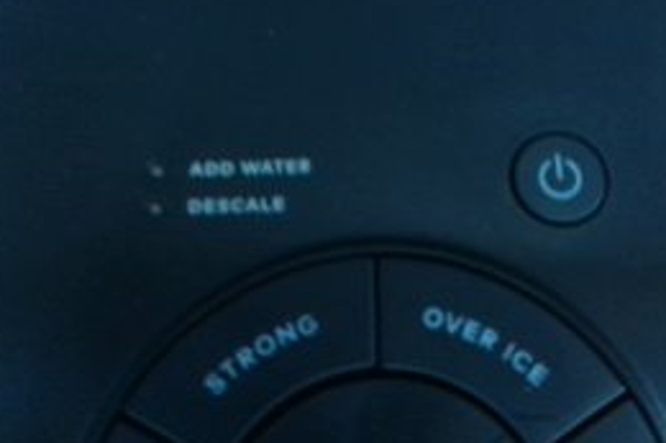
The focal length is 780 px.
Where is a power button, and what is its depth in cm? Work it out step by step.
Location: (562, 180)
Opposite edges: (516, 180), (605, 180)
Size in the image = 605 - 516 = 89 px
Real size ≈ 1.1 cm
Depth = focal length × real size / size in the image = 780 × 1.1 / 89 = 9.6 cm
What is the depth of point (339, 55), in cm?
10.3
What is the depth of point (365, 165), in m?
0.098
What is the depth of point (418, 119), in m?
0.100
